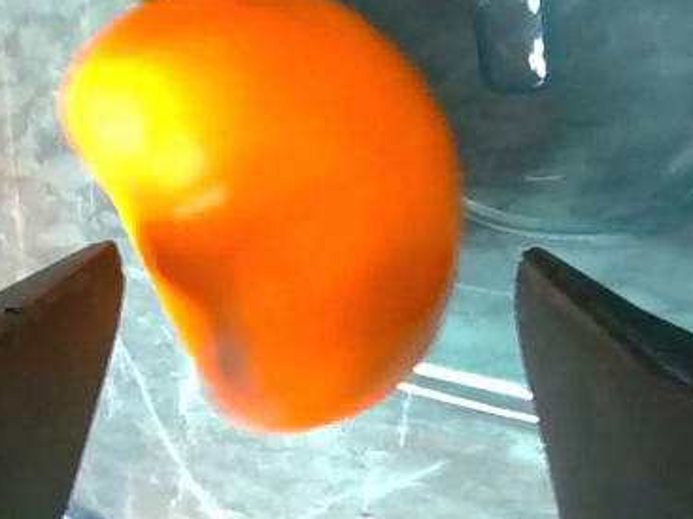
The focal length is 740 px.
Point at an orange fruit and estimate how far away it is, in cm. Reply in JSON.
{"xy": [269, 146], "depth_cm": 10.7}
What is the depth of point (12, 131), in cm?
24.3
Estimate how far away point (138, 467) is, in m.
0.320
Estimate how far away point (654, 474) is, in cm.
8.3
